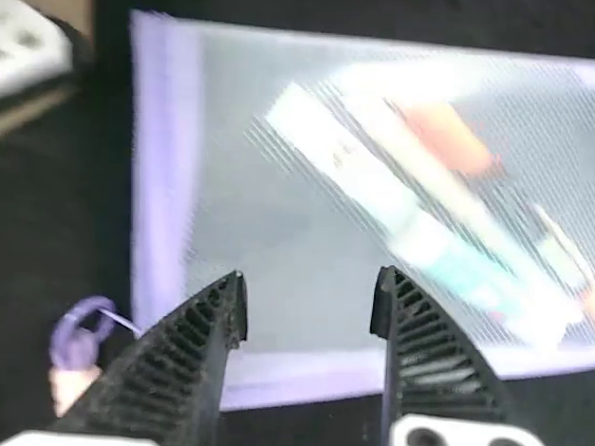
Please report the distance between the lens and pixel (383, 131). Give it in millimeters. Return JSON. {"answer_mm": 188}
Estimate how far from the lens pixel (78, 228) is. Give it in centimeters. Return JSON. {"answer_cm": 16.6}
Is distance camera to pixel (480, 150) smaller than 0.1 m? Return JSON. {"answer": false}
